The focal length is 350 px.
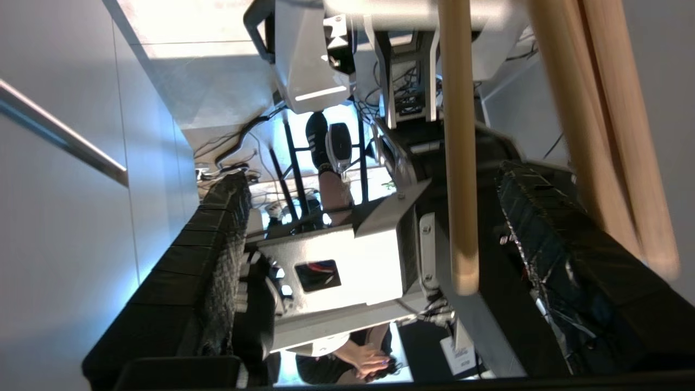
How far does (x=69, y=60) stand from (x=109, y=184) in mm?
185

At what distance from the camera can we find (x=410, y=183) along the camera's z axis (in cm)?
49.2

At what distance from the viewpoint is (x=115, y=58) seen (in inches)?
27.10

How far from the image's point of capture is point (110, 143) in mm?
589

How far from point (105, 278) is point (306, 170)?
1.204m

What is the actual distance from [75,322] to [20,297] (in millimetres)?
92

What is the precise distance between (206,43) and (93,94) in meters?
0.435

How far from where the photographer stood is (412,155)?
1.754ft

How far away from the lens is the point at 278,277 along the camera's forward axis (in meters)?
0.454

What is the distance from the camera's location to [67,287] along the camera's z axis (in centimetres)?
39.3

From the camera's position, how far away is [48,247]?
0.373 meters

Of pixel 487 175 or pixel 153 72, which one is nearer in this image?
pixel 487 175

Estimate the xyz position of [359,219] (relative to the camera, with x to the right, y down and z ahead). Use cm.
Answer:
(1.6, 2.3, 42.3)

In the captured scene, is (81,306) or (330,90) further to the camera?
(330,90)

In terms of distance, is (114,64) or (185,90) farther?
(185,90)

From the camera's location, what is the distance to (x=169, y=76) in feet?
3.295

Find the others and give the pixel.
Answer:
(602,136)

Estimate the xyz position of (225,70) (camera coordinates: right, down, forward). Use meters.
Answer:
(-0.355, -0.383, 1.038)
